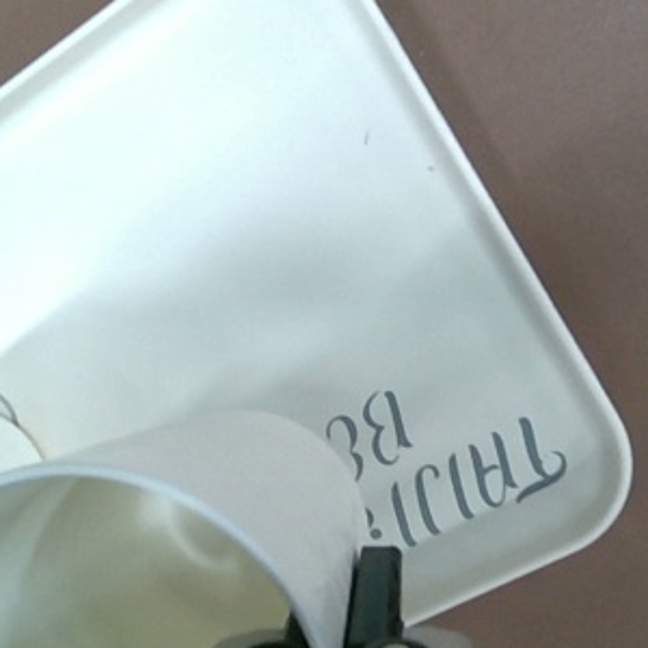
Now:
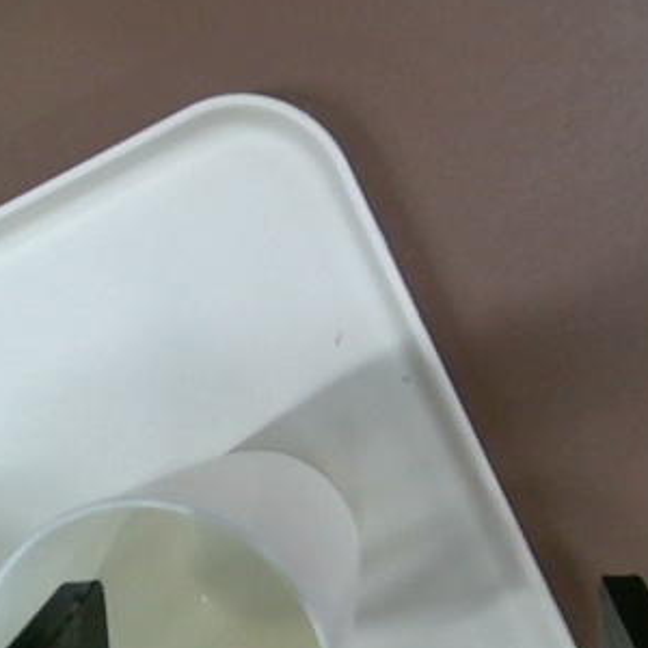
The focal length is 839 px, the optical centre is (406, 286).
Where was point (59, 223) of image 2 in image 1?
[104, 63]
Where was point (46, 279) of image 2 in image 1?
[100, 117]
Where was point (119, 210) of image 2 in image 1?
[156, 44]
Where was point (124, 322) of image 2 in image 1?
[174, 148]
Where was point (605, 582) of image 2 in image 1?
on the gripper
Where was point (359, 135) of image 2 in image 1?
out of view
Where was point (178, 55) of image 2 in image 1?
out of view
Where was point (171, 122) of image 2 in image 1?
out of view
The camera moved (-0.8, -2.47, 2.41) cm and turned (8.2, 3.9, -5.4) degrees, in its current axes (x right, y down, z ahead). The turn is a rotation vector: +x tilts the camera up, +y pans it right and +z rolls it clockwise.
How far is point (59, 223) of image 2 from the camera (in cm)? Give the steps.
In image 1: (104, 63)
Lens distortion: small
With the camera's turn undone = (104, 63) rotated by (-8.2, -3.9, 5.4) degrees = (65, 154)
Parallax in y = 154 - 223 = -69 px
Pixels from centre = 154 - 286 = -132 px
Depth = (focal length * move down - pixels from centre * move ahead) / parallax = (839 * (-2.47) - (-132) * 2.41) / (-69) = (-2072.33 - (-318.12)) / (-69) = -1754.21 / (-69) = 25.4 cm
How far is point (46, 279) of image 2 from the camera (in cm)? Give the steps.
In image 1: (100, 117)
Lens distortion: small
With the camera's turn undone = (100, 117) rotated by (-8.2, -3.9, 5.4) degrees = (53, 206)
Parallax in y = 206 - 279 = -73 px
Pixels from centre = 206 - 286 = -80 px
Depth = (focal length * move down - pixels from centre * move ahead) / parallax = (839 * (-2.47) - (-80) * 2.41) / (-73) = (-2072.33 - (-192.8)) / (-73) = -1879.53 / (-73) = 25.7 cm
